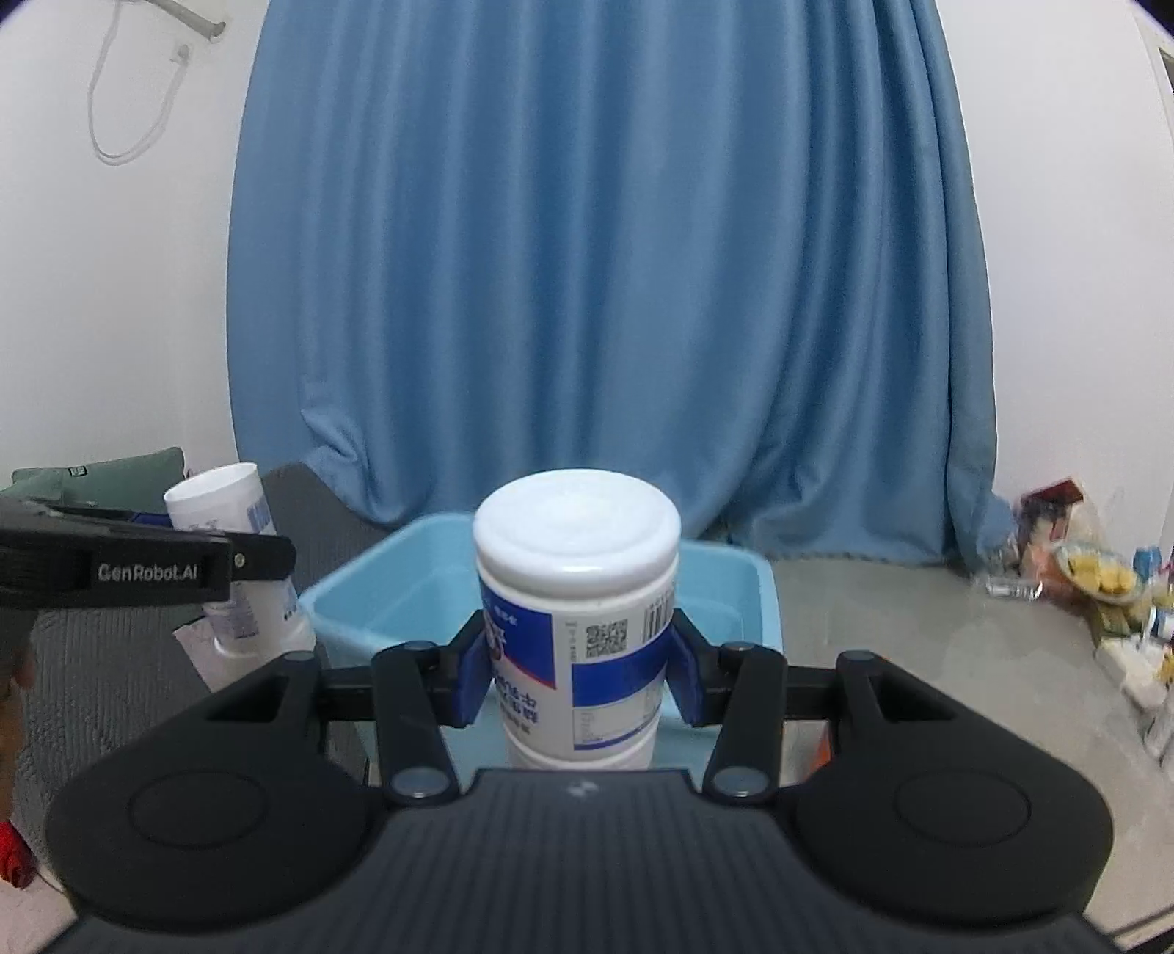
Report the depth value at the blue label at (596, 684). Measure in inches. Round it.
4 in

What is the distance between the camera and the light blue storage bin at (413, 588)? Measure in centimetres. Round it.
47 cm

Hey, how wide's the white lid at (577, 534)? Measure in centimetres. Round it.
4 cm

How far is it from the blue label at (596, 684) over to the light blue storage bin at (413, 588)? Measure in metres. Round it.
0.40 m

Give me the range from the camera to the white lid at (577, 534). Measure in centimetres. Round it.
10 cm

